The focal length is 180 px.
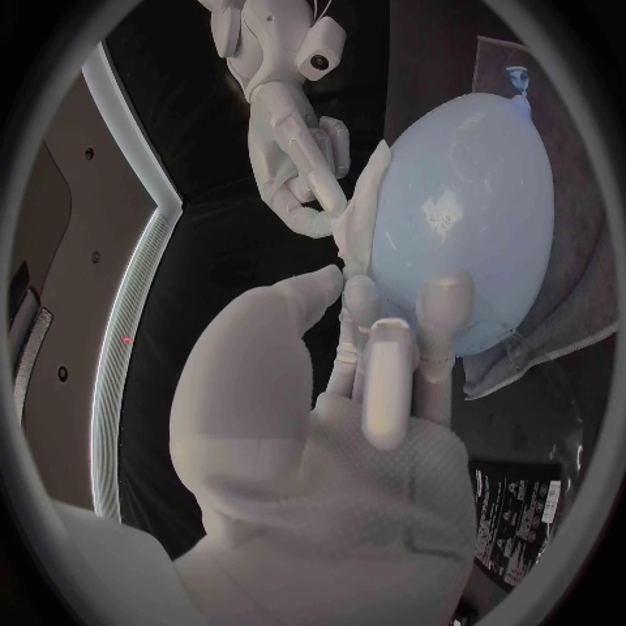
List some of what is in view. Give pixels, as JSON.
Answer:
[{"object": "sheet face mask", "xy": [360, 217]}]

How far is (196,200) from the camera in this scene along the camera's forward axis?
1250mm
